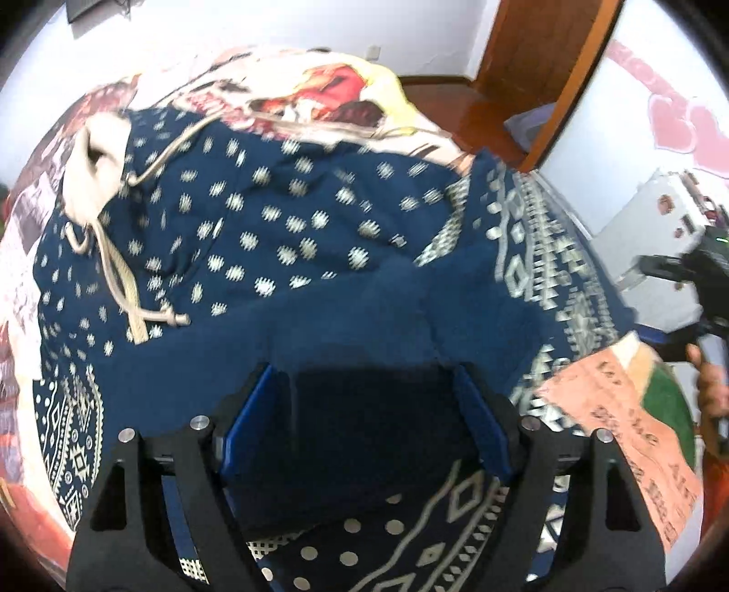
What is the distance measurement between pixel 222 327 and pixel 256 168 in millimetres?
106

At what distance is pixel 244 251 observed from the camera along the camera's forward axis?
0.166 meters

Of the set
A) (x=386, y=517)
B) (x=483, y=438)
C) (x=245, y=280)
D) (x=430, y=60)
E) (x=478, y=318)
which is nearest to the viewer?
(x=483, y=438)

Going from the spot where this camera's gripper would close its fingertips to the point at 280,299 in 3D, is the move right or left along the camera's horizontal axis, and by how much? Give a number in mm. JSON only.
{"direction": "left", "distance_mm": 43}

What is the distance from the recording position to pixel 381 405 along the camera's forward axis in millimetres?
116

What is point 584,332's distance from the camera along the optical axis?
0.147 metres

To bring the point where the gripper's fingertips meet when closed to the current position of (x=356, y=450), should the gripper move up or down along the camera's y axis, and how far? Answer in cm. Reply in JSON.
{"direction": "down", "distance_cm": 3.5}

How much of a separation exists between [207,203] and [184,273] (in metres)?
0.050

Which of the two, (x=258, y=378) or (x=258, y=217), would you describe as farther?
(x=258, y=217)

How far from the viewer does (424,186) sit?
174 millimetres

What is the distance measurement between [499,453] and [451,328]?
7.8 cm

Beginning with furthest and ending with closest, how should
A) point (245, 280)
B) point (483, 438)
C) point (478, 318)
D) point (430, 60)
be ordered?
1. point (430, 60)
2. point (245, 280)
3. point (478, 318)
4. point (483, 438)

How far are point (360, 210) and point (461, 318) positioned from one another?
88 millimetres

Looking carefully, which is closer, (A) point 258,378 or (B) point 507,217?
(A) point 258,378

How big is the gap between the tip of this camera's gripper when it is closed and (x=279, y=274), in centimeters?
7.5

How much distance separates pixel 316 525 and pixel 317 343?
0.306 feet

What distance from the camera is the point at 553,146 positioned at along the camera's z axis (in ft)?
2.830

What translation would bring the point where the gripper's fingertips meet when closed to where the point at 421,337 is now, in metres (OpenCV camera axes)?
(0.026, -0.013, 0.001)

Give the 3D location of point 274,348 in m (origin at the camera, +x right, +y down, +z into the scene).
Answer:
(-0.042, 0.025, 0.122)

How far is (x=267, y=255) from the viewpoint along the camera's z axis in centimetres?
16.5

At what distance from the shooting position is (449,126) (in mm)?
1259

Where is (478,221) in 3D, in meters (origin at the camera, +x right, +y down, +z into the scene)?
(0.071, -0.045, 0.163)

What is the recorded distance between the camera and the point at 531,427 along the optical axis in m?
0.066

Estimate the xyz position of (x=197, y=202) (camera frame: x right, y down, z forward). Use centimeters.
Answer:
(-11.7, -6.3, 16.1)

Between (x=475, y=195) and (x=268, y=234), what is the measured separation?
136 millimetres

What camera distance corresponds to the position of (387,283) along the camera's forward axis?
0.472 ft
